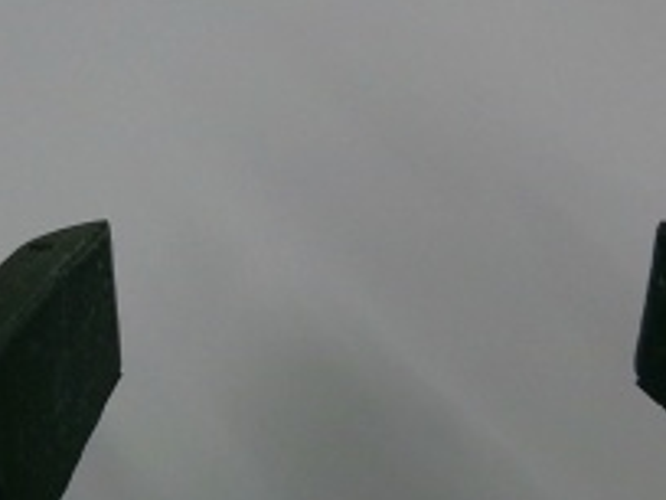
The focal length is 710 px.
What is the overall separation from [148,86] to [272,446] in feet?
0.291

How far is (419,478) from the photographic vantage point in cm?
13.6

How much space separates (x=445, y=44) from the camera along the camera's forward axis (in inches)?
7.58

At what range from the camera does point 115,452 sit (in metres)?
0.127

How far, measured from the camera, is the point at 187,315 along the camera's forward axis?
0.465 feet

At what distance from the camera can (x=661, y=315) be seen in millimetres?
94

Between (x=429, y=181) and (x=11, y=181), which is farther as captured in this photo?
(x=429, y=181)

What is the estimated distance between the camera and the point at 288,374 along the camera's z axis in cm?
14.1

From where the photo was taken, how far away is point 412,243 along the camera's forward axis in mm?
160

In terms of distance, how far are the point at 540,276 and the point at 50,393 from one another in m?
0.117

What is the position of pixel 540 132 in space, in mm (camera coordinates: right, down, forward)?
(54, -31, 184)

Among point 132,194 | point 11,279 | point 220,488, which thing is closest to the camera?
point 11,279

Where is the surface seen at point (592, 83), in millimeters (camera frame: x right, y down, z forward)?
(72, -46, 196)

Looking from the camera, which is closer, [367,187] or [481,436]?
[481,436]

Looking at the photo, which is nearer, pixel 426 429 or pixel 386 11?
pixel 426 429

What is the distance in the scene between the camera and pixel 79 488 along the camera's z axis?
0.123 meters

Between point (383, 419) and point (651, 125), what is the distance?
0.376ft

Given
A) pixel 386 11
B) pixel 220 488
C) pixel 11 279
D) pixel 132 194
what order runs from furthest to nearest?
pixel 386 11 > pixel 132 194 > pixel 220 488 > pixel 11 279

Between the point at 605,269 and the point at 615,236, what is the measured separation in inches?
0.41

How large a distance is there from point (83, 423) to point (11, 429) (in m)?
0.017

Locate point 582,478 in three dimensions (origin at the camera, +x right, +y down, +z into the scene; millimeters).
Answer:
(49, 45, 143)

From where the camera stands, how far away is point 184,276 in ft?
0.477
